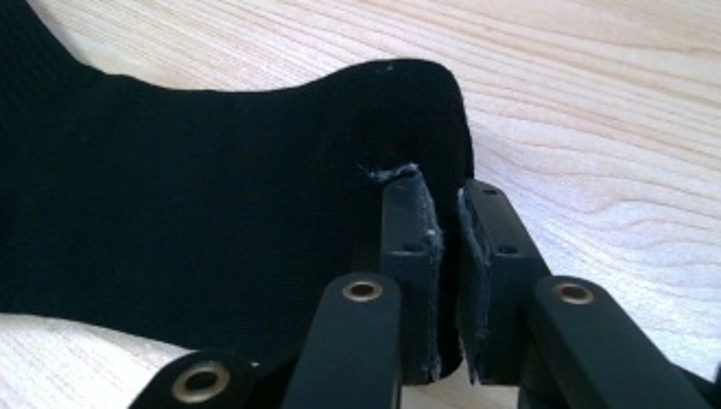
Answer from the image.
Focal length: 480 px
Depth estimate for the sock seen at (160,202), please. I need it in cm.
about 15.6 centimetres
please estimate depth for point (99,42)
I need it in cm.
about 19.9 centimetres
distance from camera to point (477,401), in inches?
about 4.8 inches
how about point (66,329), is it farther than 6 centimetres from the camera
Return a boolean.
true
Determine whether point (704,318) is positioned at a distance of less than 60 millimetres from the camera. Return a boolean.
false
